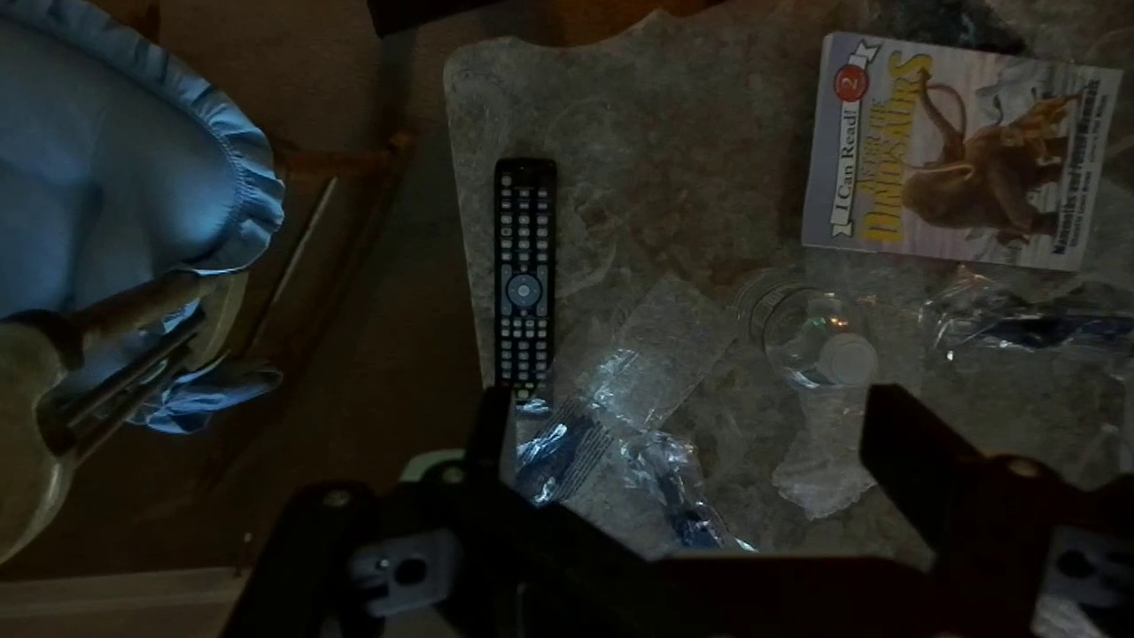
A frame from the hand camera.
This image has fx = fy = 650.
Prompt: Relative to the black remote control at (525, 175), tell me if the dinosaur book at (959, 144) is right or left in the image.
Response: right

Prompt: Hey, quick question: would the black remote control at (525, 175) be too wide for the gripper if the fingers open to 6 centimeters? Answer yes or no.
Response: no

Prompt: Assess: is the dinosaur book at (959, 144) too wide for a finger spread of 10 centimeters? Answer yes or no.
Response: yes

